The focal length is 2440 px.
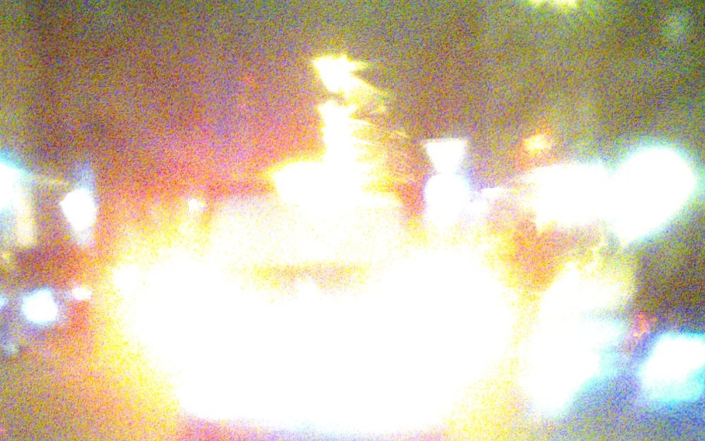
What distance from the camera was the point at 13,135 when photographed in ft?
185

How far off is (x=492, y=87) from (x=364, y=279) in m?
35.2

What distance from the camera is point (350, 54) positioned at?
5077 cm

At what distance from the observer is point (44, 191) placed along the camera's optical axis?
6202cm

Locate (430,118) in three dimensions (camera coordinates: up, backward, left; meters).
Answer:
(2.11, -50.91, -1.62)

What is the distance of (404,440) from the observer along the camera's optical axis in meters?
15.9

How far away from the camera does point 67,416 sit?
70.0 ft

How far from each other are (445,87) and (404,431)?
35.1 m

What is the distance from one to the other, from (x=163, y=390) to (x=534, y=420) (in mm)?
5187

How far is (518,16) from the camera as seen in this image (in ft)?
166

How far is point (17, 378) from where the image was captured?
25.9 metres

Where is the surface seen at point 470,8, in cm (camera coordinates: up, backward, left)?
(437, -5082, -247)

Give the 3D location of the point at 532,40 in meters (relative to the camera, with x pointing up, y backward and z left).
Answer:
(3.72, -50.70, -3.74)

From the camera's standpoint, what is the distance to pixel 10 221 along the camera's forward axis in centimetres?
5492

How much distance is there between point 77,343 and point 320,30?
12624 mm

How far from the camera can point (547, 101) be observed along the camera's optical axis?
166 feet
